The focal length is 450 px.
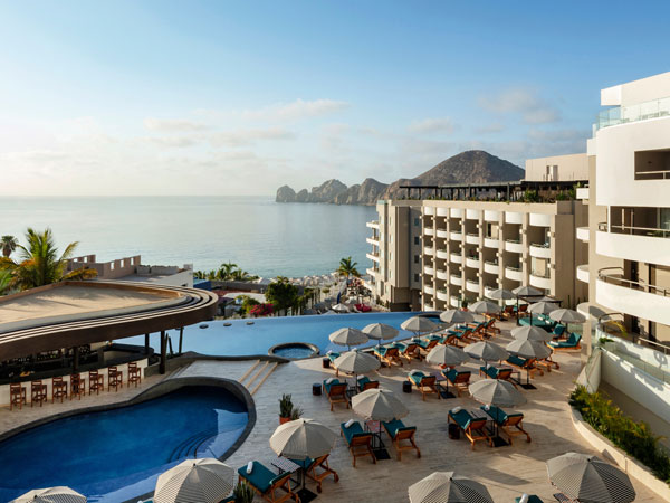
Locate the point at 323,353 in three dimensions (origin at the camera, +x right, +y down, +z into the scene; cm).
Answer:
(-67, 584, 2586)

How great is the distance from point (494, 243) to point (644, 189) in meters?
23.7

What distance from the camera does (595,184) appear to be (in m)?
21.0

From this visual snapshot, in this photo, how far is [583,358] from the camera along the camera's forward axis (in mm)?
20875

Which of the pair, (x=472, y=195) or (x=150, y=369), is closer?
(x=150, y=369)

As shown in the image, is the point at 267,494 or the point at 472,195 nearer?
the point at 267,494

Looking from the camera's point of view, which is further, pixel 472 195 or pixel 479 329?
pixel 472 195

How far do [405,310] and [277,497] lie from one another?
47.4 metres

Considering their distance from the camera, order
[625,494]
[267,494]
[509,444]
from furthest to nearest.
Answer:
1. [509,444]
2. [267,494]
3. [625,494]

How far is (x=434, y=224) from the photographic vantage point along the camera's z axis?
161 feet

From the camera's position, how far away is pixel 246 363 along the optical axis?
2194cm

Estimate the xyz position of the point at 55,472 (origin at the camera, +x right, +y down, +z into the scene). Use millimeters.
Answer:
(-8474, 6681, 13695)

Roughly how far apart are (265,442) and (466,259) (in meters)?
34.5

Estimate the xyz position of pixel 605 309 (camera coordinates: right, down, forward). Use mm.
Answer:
(13291, 2823, 22188)

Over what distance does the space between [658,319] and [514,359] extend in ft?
19.0

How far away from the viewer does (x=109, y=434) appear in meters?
16.0

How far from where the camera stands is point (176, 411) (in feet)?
59.2

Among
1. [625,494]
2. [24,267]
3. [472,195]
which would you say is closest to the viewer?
[625,494]

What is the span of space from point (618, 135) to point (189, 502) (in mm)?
19078

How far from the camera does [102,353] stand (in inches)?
818

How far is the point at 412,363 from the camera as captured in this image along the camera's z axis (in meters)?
21.7

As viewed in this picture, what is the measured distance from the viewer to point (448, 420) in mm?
15227

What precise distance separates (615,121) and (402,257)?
37.4 meters
